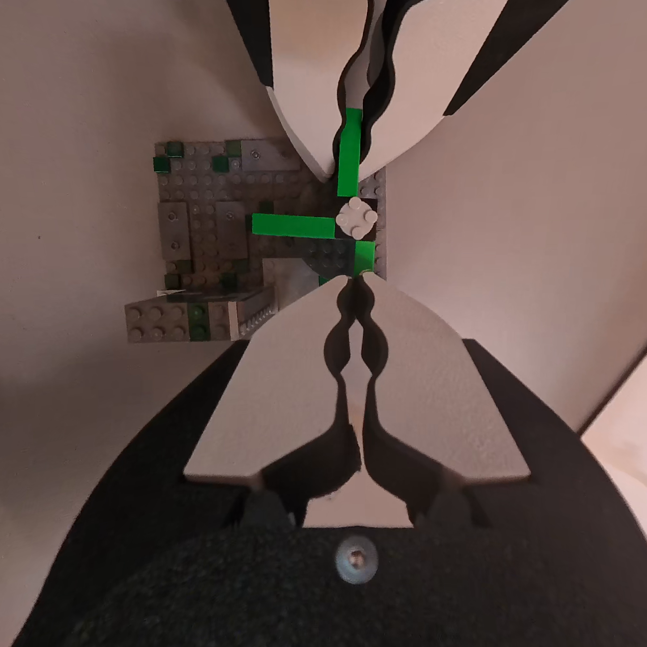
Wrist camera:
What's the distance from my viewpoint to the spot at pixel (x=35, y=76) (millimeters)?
206 mm
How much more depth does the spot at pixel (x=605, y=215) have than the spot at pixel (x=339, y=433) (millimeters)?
124 mm
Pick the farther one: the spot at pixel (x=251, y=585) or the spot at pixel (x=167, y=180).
The spot at pixel (x=167, y=180)
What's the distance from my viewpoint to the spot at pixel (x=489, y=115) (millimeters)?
192 mm
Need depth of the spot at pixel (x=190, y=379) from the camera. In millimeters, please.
237 mm
